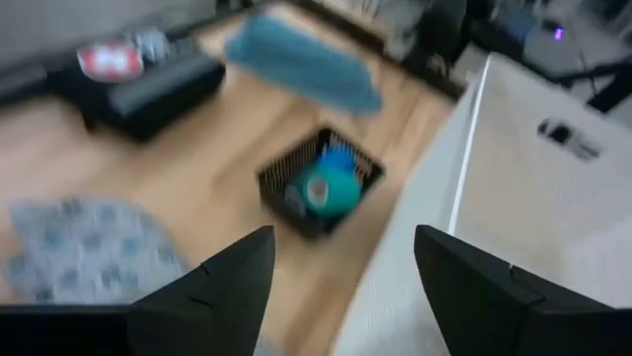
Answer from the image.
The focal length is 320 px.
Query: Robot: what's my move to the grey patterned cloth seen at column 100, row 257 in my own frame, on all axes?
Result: 0.177 m left, then 0.082 m down, then 0.110 m forward
